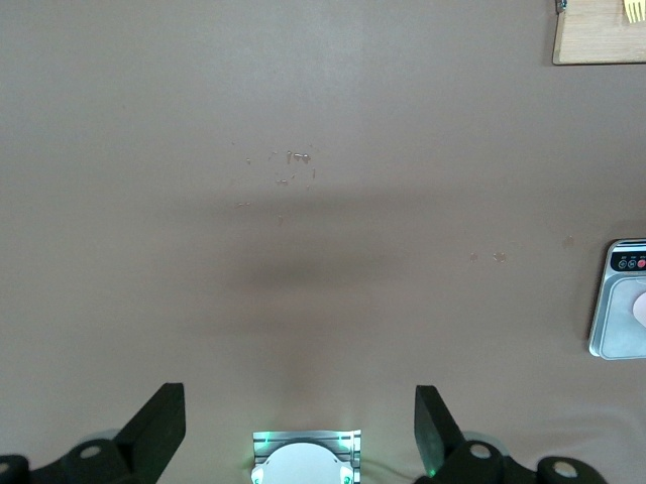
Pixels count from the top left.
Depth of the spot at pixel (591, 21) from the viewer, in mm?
490 mm

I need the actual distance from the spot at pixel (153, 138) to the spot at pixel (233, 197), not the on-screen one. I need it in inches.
5.2 in

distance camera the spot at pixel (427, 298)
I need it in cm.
62.0 cm

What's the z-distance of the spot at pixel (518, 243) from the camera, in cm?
59.4 cm

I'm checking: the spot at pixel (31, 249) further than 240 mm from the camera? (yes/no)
yes

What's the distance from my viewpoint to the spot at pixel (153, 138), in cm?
52.9 cm

